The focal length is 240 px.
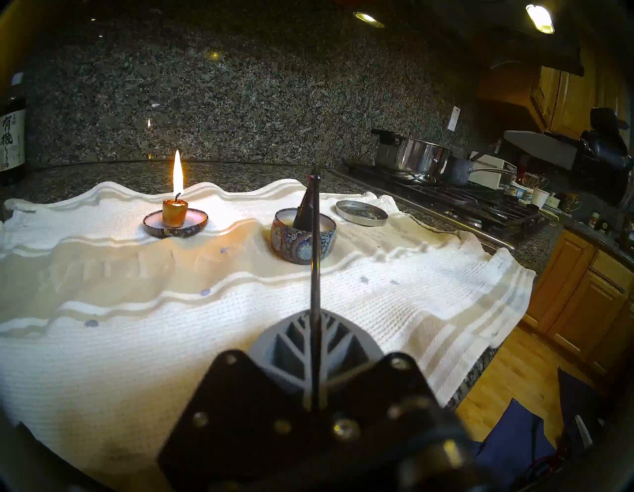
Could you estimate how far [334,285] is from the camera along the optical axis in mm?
196

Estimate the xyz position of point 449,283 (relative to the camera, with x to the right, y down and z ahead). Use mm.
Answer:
(133, 38, 230)

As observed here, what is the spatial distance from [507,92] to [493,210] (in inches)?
35.80

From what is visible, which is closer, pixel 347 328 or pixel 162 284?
pixel 347 328

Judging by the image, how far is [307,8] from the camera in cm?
49.6

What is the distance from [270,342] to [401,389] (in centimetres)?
5.1

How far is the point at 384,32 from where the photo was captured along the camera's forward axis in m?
0.64

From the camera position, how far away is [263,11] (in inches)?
17.77

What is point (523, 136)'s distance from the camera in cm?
21.8

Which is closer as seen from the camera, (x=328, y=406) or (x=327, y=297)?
(x=328, y=406)

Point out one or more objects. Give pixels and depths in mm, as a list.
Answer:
- candle (175, 212): 219 mm

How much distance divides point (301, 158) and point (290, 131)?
0.08 meters

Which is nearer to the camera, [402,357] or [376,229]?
[402,357]

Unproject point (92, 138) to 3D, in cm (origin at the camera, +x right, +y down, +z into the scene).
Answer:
(-44.4, -21.0, 38.9)

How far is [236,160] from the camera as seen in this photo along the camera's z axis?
592 millimetres

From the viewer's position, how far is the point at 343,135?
2.455ft

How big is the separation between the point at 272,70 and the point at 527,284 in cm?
65.3

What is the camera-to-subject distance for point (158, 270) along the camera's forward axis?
0.552 feet
